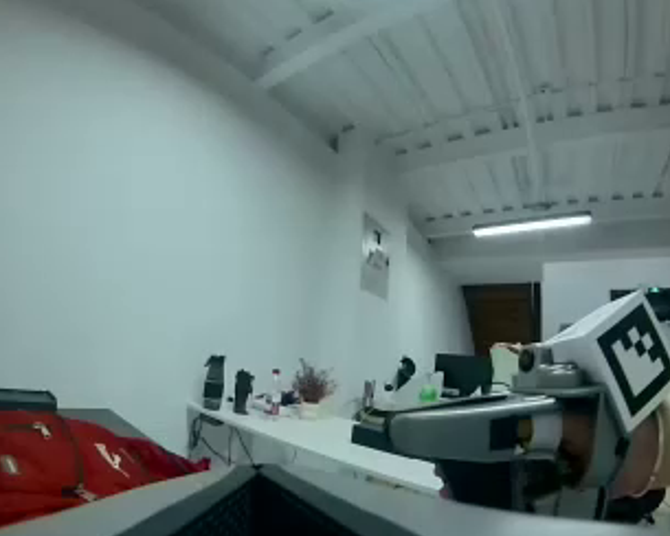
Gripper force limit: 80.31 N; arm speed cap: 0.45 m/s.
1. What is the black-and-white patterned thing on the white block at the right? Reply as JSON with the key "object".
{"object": "fiducial marker"}
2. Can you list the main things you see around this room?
I see a red bag, a long white desk with bottles, a plant and a monitor on it, a poster on the wall, a ceiling light, a brown door, and a grey mechanical device with a marker cube.
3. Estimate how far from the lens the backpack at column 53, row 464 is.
0.32 metres
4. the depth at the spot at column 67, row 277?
0.97 metres
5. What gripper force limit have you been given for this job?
My gripper force limit is 80.31 N.
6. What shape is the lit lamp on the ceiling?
It is a long, thin, straight bar.
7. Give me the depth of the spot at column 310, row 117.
2.51 metres
